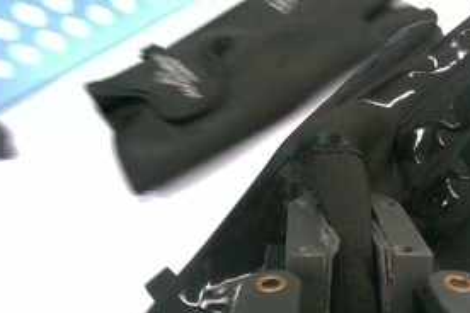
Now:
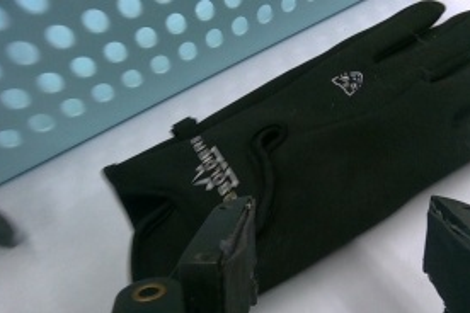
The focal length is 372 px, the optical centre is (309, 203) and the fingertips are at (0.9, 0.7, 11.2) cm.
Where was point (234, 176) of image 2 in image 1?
[194, 76]
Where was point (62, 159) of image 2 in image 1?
[47, 86]
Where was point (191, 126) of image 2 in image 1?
[155, 50]
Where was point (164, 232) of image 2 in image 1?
[139, 120]
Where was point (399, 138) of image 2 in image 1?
[325, 38]
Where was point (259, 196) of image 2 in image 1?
[214, 84]
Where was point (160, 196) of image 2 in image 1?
[133, 96]
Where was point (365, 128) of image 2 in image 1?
[297, 32]
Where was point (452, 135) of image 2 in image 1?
[363, 30]
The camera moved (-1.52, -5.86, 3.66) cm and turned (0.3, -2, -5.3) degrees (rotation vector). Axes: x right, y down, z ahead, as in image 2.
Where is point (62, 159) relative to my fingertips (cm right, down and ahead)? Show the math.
Same point in image 1: (47, 86)
Lens distortion: small
Without the rotation = (47, 86) rotated by (-0.3, 2, 5.3) degrees = (78, 68)
Parallax in y = 68 − 159 = -91 px
Pixels from centre = 68 − 203 = -135 px
Depth = (focal length × move down − pixels from centre × move ahead) / parallax = (372 × (-5.86) − (-135) × 3.66) / (-91) = (-2179.92 − (-494.1)) / (-91) = -1685.82 / (-91) = 18.5 cm
Right of the camera ≈ -12.4 cm
Down from the camera ≈ -2.3 cm
Offset = (right, down, depth) − fingertips = (-12.4, -2.3, 18.5) − (0.9, 0.7, 11.2) = (-13.3, -3.0, 7.3) cm
Would the fingertips close on that exact spot? no
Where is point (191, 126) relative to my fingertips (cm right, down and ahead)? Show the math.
Same point in image 1: (155, 50)
Lens distortion: small
Without the rotation = (155, 50) rotated by (-0.3, 2, 5.3) degrees = (185, 41)
Parallax in y = 41 − 126 = -85 px
Pixels from centre = 41 − 203 = -162 px
Depth = (focal length × move down − pixels from centre × move ahead) / parallax = (372 × (-5.86) − (-162) × 3.66) / (-85) = (-2179.92 − (-592.92)) / (-85) = -1587 / (-85) = 18.7 cm
Right of the camera = (x − centre x) × depth / focal length = (191 − 309) × 18.7 / 372 = -5.9 cm
Down from the camera = (y − centre y) × depth / focal length = (126 − 203) × 18.7 / 372 = -3.9 cm
Offset = (right, down, depth) − fingertips = (-5.9, -3.9, 18.7) − (0.9, 0.7, 11.2) = (-6.8, -4.6, 7.5) cm
Would the fingertips close on that exact spot? no
